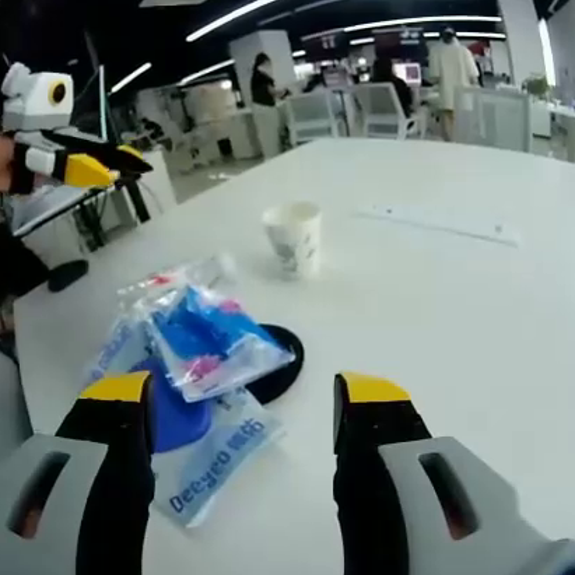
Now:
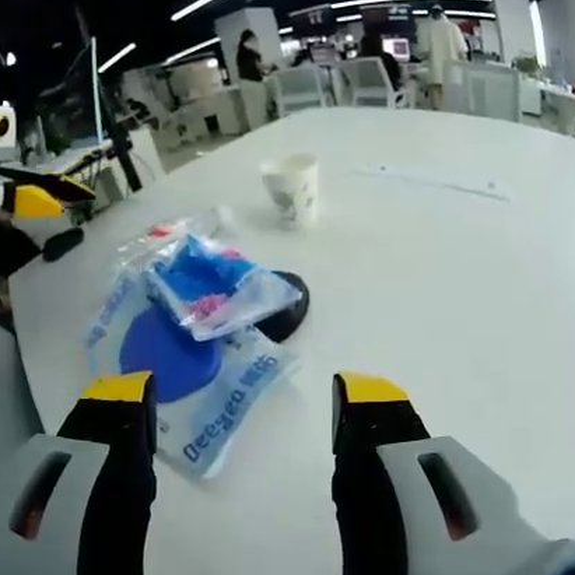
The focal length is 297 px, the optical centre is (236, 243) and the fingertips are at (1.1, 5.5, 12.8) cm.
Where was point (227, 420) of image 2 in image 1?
[211, 478]
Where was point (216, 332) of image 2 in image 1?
[206, 394]
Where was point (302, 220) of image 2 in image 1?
[304, 271]
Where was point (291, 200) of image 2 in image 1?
[293, 252]
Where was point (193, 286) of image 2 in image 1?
[189, 341]
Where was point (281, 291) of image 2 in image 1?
[274, 356]
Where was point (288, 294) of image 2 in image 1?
[281, 358]
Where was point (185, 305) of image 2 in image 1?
[179, 363]
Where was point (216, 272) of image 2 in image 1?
[210, 333]
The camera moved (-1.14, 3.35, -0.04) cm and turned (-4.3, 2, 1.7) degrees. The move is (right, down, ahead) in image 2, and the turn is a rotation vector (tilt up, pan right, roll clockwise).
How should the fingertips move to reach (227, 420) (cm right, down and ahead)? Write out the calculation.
Match in image 1: (211, 478)
Lens distortion: too large to triangulate
Estimated depth: about 15.5 cm
Right of the camera: about -0.5 cm
Down from the camera: about 10.6 cm
From the fingertips = (right, down, depth) - fingertips = (-0.5, 10.6, 15.5) - (1.1, 5.5, 12.8) = (-1.6, 5.1, 2.7) cm
Would closing now pinch that exact spot? no
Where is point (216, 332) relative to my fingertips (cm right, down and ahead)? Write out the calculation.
Match in image 1: (206, 394)
Lens distortion: too large to triangulate
Estimated depth: about 20.2 cm
Right of the camera: about -1.4 cm
Down from the camera: about 6.3 cm
From the fingertips = (right, down, depth) - fingertips = (-1.4, 6.3, 20.2) - (1.1, 5.5, 12.8) = (-2.5, 0.8, 7.4) cm
Would closing now pinch that exact spot? no
